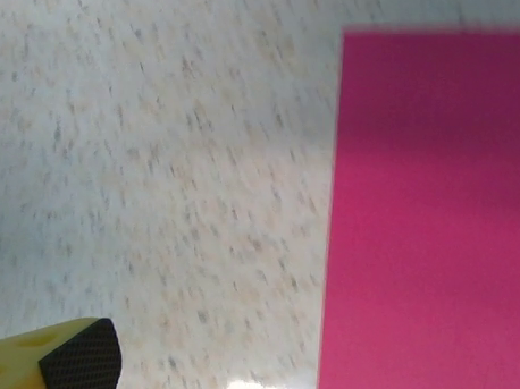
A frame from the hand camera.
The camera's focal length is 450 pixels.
Query: Forward gap along the approach axis between gripper tips and the sheet at (511, 239) (m)? No need to be exact. Number only.
Result: 0.06
Query: Where does the sheet at (511, 239) sit, left or right, with respect to the gripper?
Result: right
